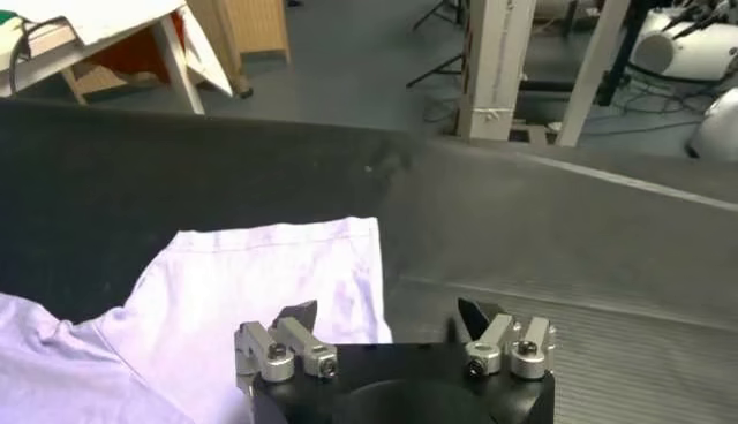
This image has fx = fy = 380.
- pixel <206, 357> distance from viewpoint: 22 cm
- pixel <115, 156> distance from viewpoint: 37 cm
- pixel <580, 173> distance from viewpoint: 32 cm
- pixel <641, 345> distance from viewpoint: 21 cm
- pixel <543, 153> distance from viewpoint: 34 cm
